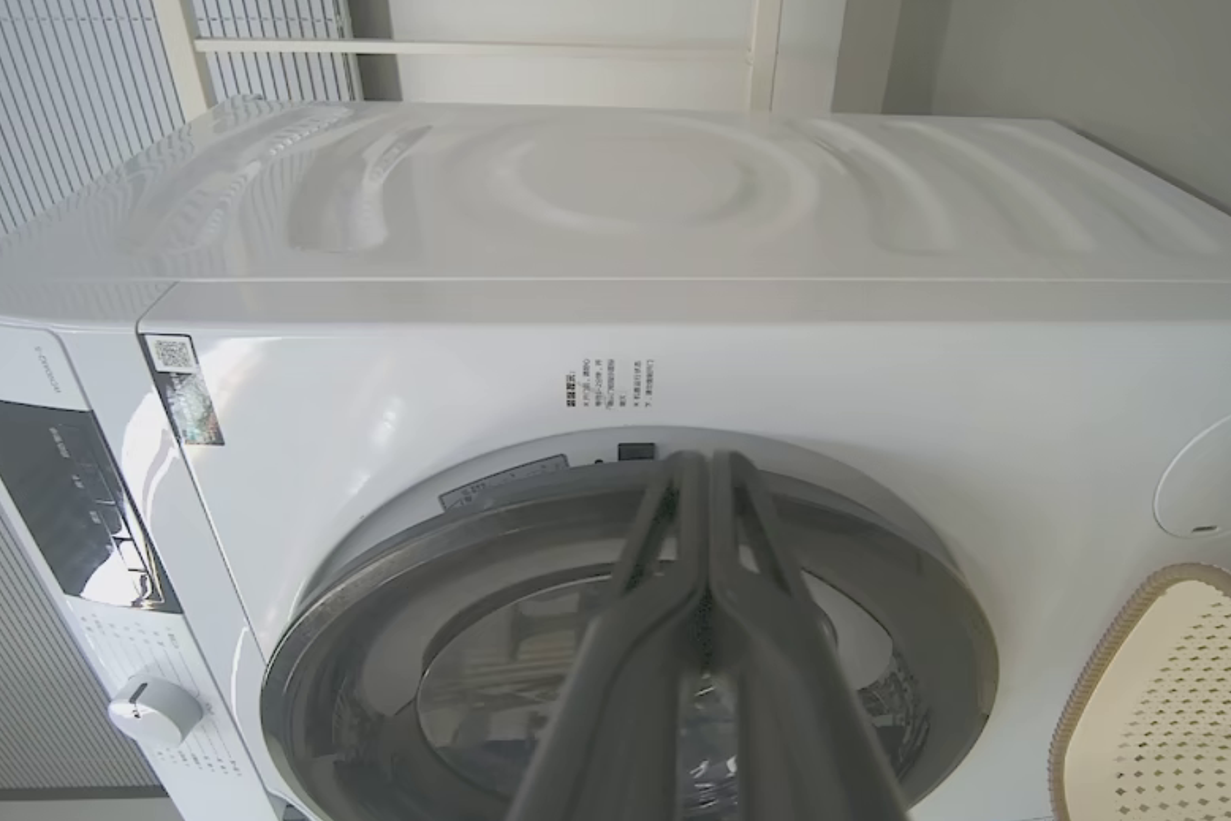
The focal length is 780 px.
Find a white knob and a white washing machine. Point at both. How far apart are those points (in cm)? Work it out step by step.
White knob: at (155, 714), depth ≈ 52.6 cm
White washing machine: at (325, 369), depth ≈ 39.8 cm
Gap in the image plane ≈ 29.0 cm
Depth gap = 52.6 - 39.8 = 12.8 cm
Straight-line distance = √(gap in the image plane² + depth gap²) = √(29.0² + 12.8²) = 31.7 cm
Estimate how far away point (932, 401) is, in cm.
44.1
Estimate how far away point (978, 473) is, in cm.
47.3
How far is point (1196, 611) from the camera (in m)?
0.500
